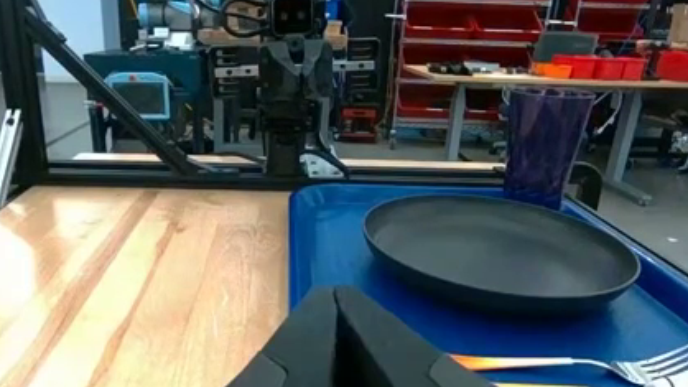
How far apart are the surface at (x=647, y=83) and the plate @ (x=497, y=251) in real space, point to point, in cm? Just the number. 335.8
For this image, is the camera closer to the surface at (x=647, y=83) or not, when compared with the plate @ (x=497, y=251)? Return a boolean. False
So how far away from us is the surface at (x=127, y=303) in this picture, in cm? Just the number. 43.9
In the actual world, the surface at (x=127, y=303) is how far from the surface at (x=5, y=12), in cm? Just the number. 44.0
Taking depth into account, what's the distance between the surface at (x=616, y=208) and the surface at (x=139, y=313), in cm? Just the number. 362.2
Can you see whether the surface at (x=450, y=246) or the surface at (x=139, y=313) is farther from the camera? surface at (x=450, y=246)
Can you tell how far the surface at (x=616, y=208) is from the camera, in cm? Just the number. 353.9
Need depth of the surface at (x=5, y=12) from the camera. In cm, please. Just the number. 62.5
